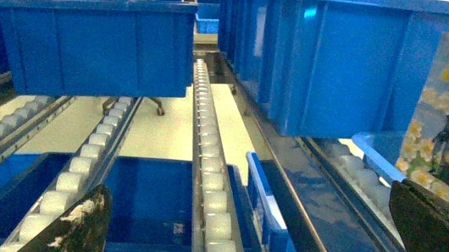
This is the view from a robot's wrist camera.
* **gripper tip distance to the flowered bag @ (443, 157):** 261 mm
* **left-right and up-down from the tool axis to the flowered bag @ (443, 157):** 178 mm to the right; 107 mm down
